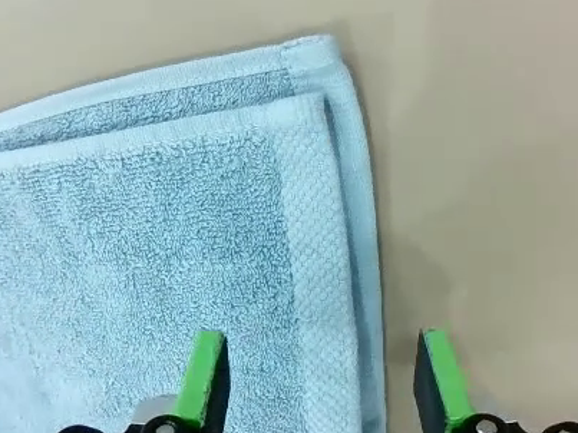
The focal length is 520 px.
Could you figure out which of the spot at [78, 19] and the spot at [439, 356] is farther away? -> spot at [78, 19]
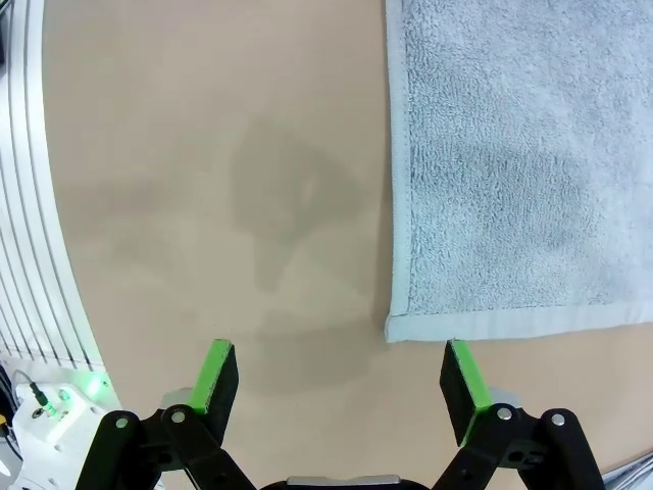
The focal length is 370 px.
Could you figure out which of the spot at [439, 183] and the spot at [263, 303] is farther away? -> spot at [263, 303]
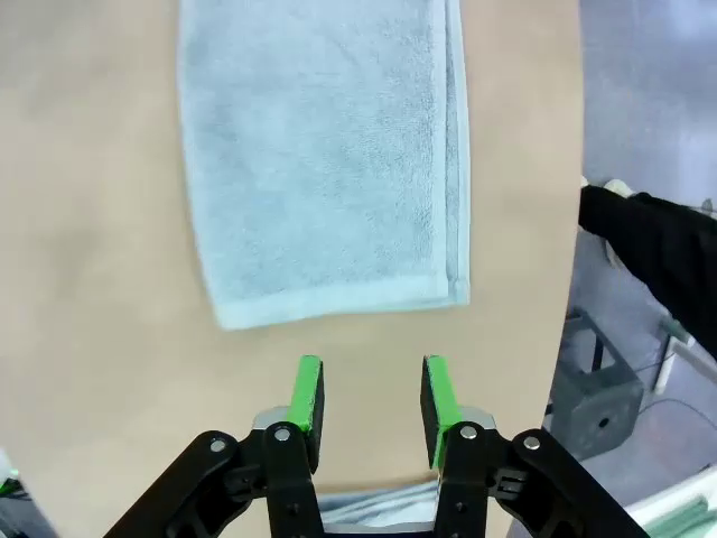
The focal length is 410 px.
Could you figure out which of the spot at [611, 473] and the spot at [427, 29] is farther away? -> spot at [611, 473]
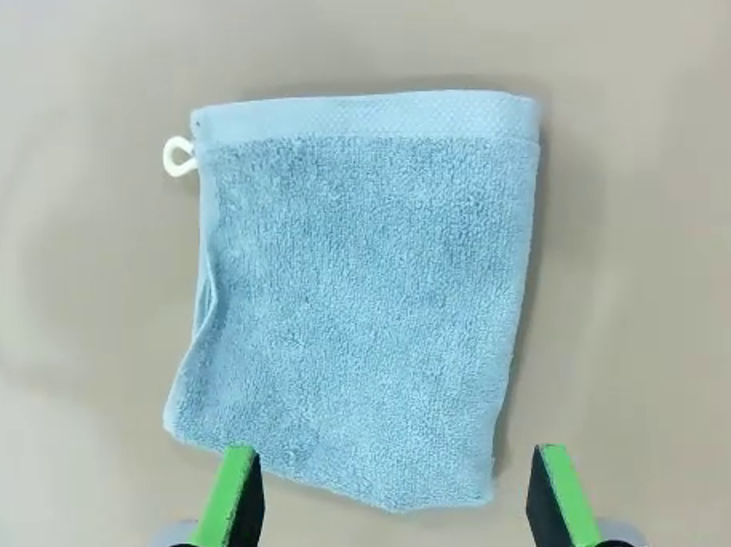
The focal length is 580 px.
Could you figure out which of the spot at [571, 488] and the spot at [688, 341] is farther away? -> spot at [688, 341]
